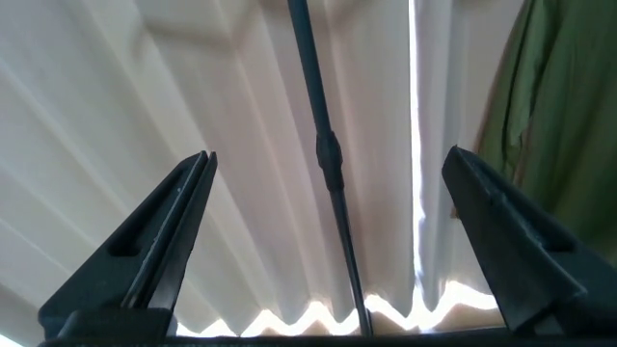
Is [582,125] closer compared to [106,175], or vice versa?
[582,125]

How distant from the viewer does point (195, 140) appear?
60.2 centimetres

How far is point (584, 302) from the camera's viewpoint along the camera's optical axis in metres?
0.085

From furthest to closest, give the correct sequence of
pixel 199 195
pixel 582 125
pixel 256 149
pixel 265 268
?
1. pixel 265 268
2. pixel 256 149
3. pixel 582 125
4. pixel 199 195

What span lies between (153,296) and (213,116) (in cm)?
51.5

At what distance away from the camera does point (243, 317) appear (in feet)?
3.587

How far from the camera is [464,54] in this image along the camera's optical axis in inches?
21.78

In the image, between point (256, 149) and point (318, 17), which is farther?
point (256, 149)

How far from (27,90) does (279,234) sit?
57.6cm

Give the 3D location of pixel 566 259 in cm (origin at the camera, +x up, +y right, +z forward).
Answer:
(-2.7, 8.1, 9.8)

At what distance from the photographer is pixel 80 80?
0.545m

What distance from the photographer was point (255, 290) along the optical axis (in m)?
0.998

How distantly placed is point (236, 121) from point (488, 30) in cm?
46.0

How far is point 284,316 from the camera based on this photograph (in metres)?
1.044

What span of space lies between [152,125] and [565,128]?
2.311 feet

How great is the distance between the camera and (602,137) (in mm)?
455

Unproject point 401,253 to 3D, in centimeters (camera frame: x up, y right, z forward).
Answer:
(-22.1, 25.8, 85.6)

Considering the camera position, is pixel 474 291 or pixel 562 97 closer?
pixel 562 97

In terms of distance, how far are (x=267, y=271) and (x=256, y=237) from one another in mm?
138

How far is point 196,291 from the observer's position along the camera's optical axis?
37.80 inches

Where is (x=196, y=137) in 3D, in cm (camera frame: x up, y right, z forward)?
(6.4, -20.4, 59.6)

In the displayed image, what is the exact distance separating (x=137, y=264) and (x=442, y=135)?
1.955 feet

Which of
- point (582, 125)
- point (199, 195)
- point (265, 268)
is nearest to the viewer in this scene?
point (199, 195)
